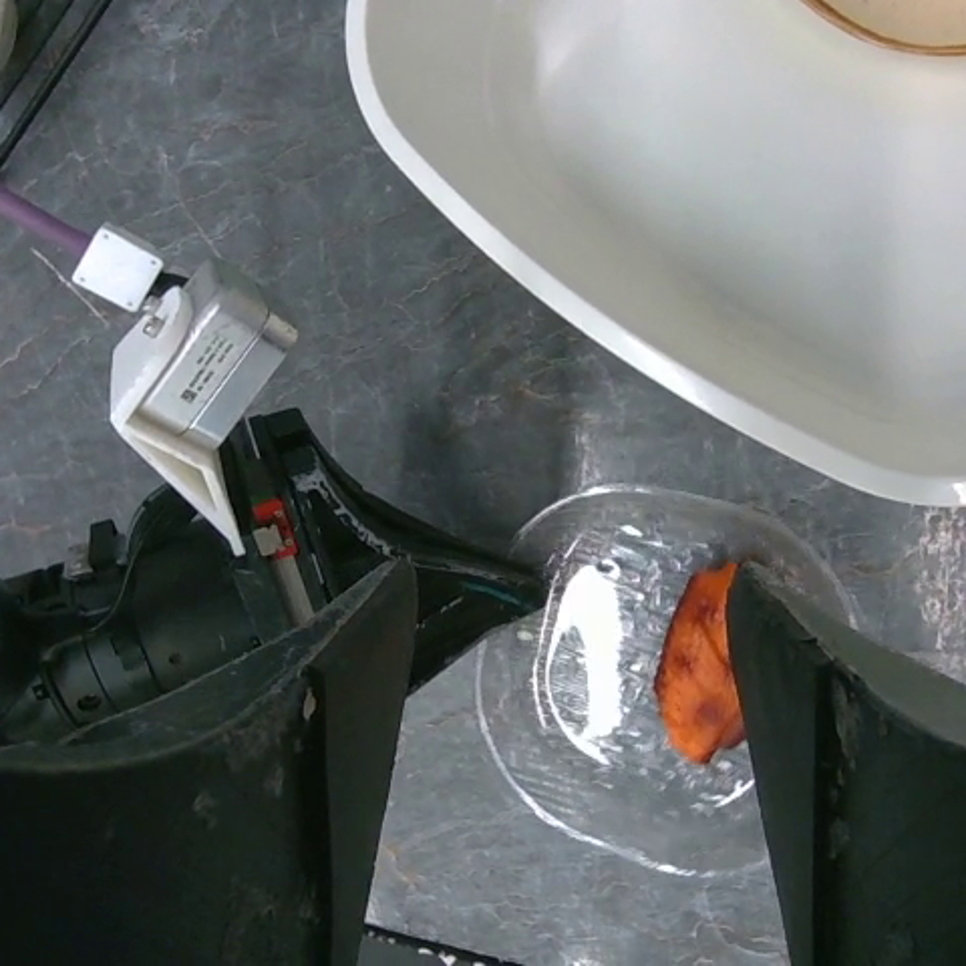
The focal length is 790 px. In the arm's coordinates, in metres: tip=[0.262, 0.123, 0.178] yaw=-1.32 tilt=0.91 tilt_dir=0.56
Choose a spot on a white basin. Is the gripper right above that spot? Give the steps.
White basin: at (934, 272)
Going straight down, the gripper lands at: (726, 518)
Error right in the image ≈ 0.074 m
Error up in the image ≈ 0.086 m
Image right, in the arm's axes = (cos(yaw), sin(yaw)) = (cos(-1.32), sin(-1.32)) = (0.248, -0.969)
Image up, in the arm's axes = (-sin(yaw), cos(yaw)) = (0.969, 0.248)
Move = error right · image right + error up · image up = 0.074 · (0.248, -0.969) + 0.086 · (0.969, 0.248) = (0.102, -0.050) m
New position = tip + move = (0.262, 0.123) + (0.102, -0.050) = (0.364, 0.073) m
Distance to move = √(0.102² + (-0.050)²) = 0.114 m
Lined up (within 0.02 m)? 0.114 ≥ 0.02, so no
